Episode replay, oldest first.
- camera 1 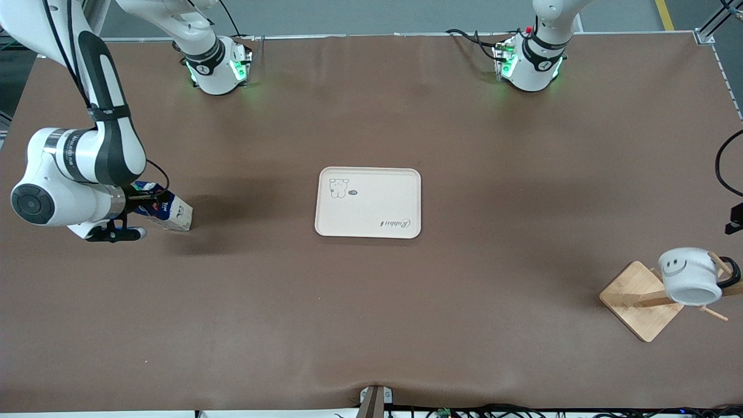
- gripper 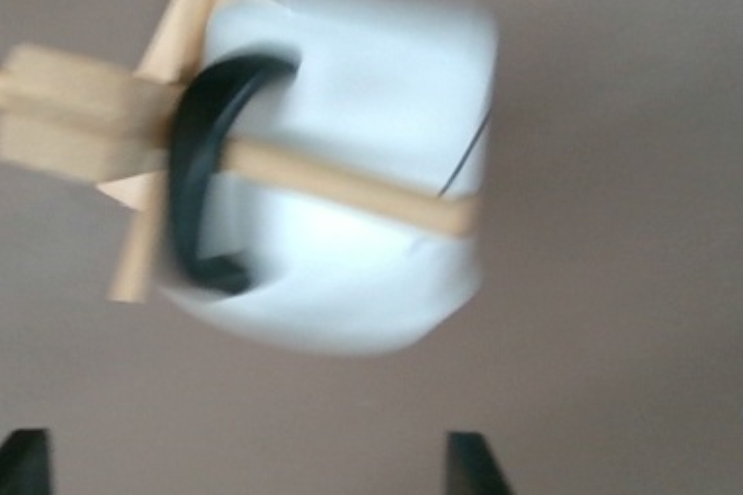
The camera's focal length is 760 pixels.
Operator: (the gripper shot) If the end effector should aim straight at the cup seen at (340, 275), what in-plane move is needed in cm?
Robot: Right: 2.2 centimeters; up: 3.6 centimeters
